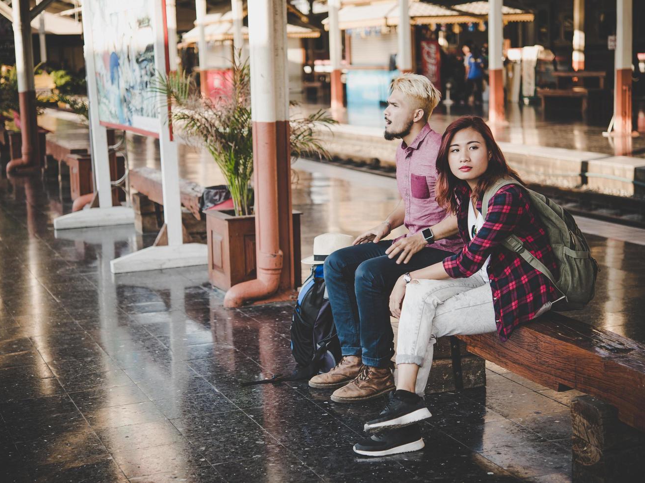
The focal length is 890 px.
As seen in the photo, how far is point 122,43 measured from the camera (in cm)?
677

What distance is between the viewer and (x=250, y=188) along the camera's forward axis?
19.3ft

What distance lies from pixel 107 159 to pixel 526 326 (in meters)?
5.80

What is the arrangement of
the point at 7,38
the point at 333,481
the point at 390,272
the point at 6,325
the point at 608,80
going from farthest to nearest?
1. the point at 7,38
2. the point at 608,80
3. the point at 6,325
4. the point at 390,272
5. the point at 333,481

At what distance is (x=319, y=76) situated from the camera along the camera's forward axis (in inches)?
1352

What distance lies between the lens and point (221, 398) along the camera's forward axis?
12.5ft

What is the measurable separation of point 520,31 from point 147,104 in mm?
20435

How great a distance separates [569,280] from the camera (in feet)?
10.0

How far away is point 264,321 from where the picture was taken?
5.07 meters

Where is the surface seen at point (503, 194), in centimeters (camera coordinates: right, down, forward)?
(62, -16, 304)

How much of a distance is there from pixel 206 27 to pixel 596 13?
12.8 metres

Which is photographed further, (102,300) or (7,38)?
(7,38)

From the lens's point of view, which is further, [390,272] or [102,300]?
[102,300]

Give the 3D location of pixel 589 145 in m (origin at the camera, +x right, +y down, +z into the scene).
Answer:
(3.49, -1.26, 11.63)

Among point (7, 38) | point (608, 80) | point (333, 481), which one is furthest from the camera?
point (7, 38)

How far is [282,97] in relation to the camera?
17.5 ft

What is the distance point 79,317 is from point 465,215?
2739mm

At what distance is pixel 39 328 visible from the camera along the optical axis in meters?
4.99

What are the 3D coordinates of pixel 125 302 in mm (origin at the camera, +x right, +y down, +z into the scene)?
(-1231, 383, 5553)

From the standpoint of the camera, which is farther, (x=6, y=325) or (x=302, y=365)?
(x=6, y=325)

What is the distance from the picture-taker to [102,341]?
4706 millimetres

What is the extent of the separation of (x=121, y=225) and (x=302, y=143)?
10.1 feet

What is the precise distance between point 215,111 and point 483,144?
2.95 metres
